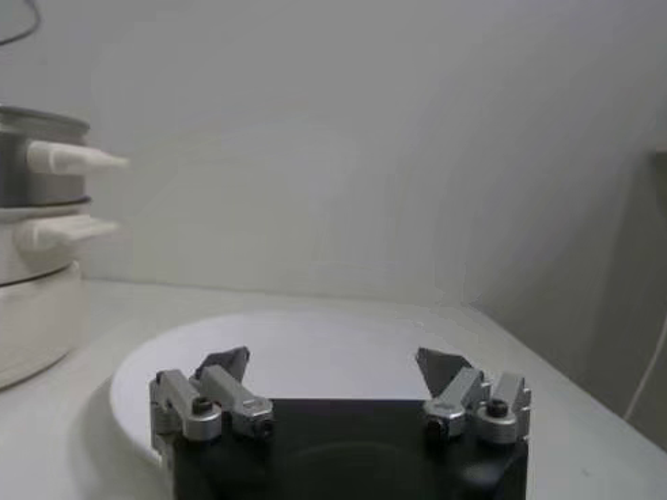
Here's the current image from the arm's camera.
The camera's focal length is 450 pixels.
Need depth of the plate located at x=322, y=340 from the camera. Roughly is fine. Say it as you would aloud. Forty-nine centimetres.
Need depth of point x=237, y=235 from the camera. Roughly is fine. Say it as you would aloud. Seventy centimetres.
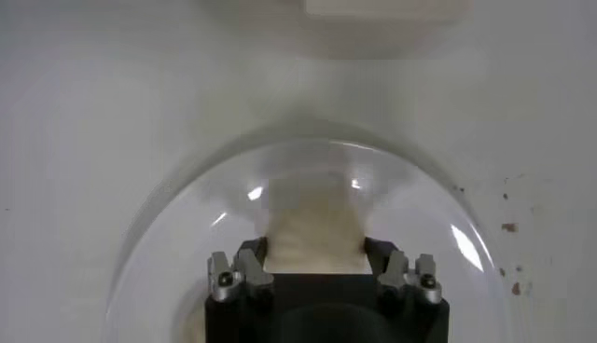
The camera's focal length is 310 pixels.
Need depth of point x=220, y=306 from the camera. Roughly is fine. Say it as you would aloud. Fourteen centimetres.
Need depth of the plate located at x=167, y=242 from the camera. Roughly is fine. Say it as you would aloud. Twenty-three centimetres.
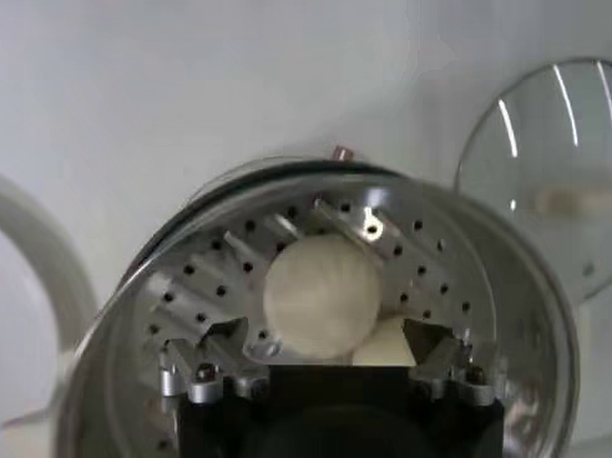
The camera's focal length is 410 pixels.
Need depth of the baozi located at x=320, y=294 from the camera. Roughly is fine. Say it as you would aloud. Twenty-six centimetres.
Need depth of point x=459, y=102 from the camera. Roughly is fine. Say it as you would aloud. Forty-three centimetres.
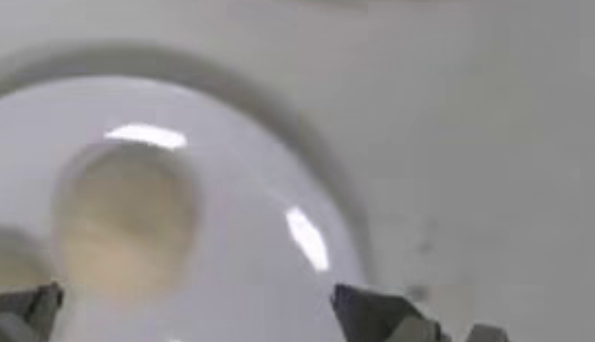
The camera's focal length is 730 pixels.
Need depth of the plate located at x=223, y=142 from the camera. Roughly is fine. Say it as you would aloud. Forty-three centimetres.
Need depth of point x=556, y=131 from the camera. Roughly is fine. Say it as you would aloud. Fifty-three centimetres.
